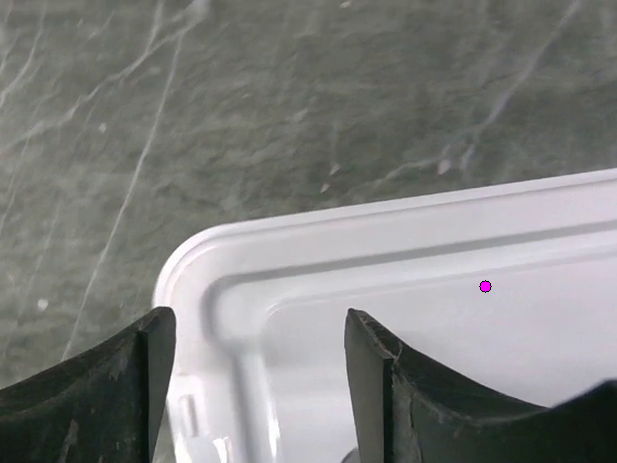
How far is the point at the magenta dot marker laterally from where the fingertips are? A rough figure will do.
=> 0.09 metres right.
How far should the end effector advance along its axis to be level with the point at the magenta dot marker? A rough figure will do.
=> Approximately 0.03 metres.
